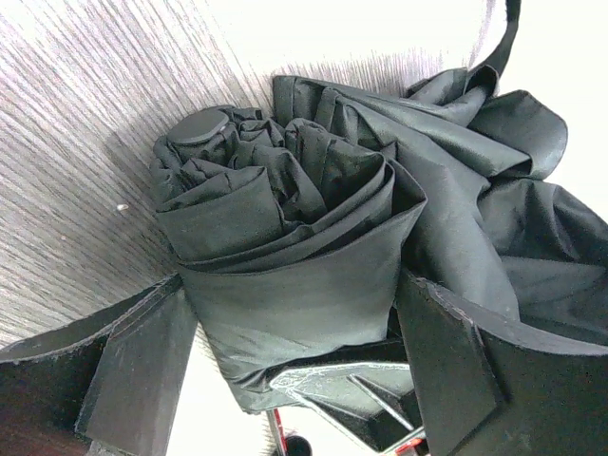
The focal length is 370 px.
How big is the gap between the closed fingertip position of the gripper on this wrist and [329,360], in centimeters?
4.1

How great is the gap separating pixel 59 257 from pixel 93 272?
0.012 metres

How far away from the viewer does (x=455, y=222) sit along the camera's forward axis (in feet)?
0.458

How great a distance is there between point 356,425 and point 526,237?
0.434 feet

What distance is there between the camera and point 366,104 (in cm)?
15.0

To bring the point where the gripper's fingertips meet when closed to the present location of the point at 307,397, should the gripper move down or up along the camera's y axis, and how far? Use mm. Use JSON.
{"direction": "down", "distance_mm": 59}

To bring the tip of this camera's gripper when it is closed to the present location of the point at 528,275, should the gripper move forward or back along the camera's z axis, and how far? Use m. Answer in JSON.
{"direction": "forward", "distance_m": 0.034}

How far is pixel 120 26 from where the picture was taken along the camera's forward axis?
0.319ft

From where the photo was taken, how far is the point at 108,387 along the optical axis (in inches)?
3.11

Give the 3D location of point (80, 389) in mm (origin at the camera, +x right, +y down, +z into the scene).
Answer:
(-42, 30, 69)

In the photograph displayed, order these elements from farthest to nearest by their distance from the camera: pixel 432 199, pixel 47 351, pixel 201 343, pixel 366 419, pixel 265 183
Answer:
pixel 366 419
pixel 201 343
pixel 432 199
pixel 265 183
pixel 47 351

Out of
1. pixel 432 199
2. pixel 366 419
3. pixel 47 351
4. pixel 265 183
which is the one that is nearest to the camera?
pixel 47 351

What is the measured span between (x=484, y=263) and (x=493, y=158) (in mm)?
62

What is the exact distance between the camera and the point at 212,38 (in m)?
0.117

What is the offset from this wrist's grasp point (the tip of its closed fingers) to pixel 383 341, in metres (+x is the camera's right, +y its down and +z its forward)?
(0.038, 0.031, 0.014)

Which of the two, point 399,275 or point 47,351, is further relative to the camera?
point 399,275

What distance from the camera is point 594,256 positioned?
0.560 ft

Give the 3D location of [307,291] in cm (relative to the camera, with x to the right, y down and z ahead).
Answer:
(0.1, 1.9, 11.6)

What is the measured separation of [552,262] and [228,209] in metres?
0.166

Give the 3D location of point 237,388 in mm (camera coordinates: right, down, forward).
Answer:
(-29, 68, 160)

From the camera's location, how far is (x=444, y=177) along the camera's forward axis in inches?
5.69

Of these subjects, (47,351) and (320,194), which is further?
(320,194)

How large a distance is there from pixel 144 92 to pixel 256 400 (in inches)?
5.30

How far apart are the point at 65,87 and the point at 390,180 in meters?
0.092

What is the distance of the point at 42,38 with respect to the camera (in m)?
0.087

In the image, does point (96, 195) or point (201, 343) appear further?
point (201, 343)

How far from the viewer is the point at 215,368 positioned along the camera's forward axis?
7.33 inches
